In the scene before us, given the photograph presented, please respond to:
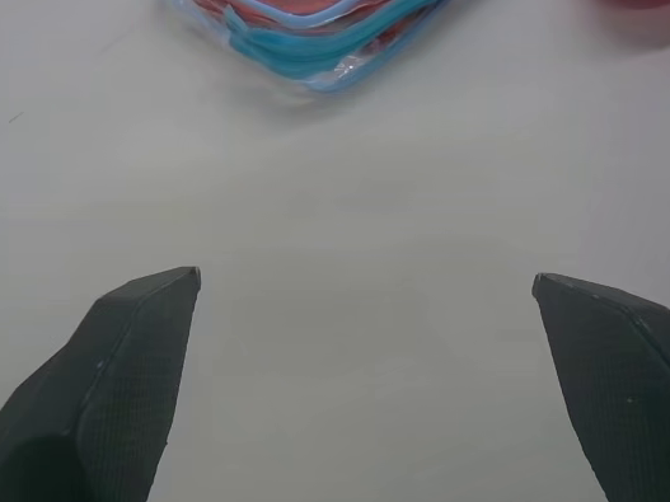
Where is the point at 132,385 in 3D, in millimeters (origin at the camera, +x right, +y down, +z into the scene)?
(-28, 19, 68)

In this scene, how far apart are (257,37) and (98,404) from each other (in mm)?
174

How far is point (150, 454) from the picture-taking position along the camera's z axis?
74mm

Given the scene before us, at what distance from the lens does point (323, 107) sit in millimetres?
221

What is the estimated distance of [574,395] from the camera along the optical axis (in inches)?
3.35

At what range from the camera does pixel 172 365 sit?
0.280ft

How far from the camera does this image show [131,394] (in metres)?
0.068

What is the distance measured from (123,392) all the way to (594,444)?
0.234 feet

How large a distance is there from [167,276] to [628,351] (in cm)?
7.6

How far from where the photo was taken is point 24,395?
60 mm

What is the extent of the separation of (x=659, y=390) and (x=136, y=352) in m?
0.070

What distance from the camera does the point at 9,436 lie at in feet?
0.183

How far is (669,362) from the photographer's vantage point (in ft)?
0.210

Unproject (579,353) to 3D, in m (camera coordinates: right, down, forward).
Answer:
(0.041, 0.018, 0.084)

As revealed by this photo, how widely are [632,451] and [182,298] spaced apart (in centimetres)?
7.6

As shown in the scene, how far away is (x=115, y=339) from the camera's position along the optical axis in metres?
0.065

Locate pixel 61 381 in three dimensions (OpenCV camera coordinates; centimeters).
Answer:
(-3.3, 1.6, 6.0)
